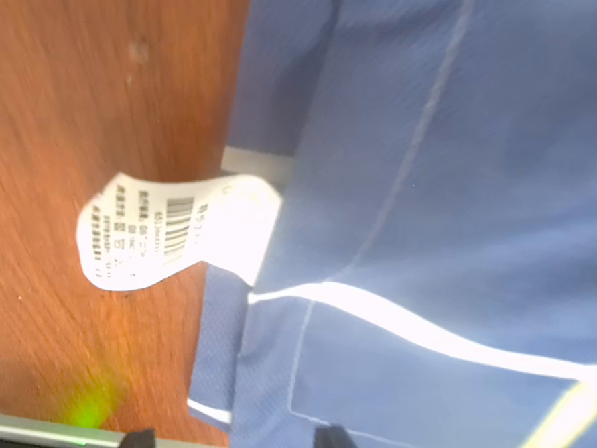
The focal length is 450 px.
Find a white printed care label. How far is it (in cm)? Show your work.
Location: (151, 227)
Edge pixels: (77, 231), (270, 234)
Apparent size = √((270 - 77)² + (234 - 231)²) = 193 px
Physical size ≈ 5.7 cm
Depth = focal length × physical size / apparent size = 450 × 5.7 / 193 = 13.3 cm
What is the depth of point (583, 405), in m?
0.145
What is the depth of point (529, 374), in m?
0.145
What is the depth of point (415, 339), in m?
0.151
